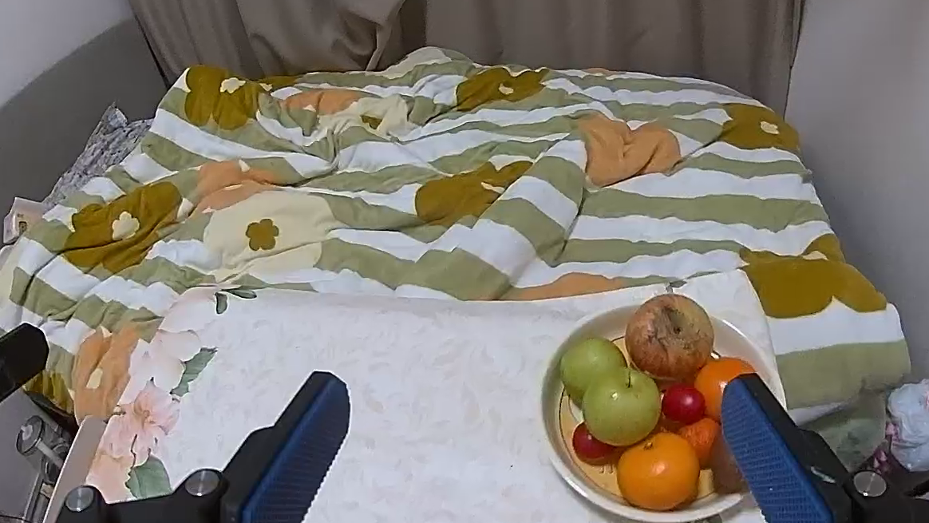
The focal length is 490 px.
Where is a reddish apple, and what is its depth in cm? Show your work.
Position in the image: (670, 337)
Edge pixels: (634, 309), (705, 365)
Size in pixels = √((705 - 634)² + (365 - 309)²) = 90 px
Physical size ≈ 7.2 cm
Distance = focal length · physical size / size in pixels = 490 · 7.2 / 90 = 39.2 cm
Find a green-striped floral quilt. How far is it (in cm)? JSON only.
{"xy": [451, 181], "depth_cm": 87.8}
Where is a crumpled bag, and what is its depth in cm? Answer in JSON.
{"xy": [922, 413], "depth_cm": 58.1}
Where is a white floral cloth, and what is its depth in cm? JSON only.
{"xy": [435, 469], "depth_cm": 34.9}
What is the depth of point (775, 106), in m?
1.305
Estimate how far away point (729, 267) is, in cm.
66.9
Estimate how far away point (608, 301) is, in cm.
48.6
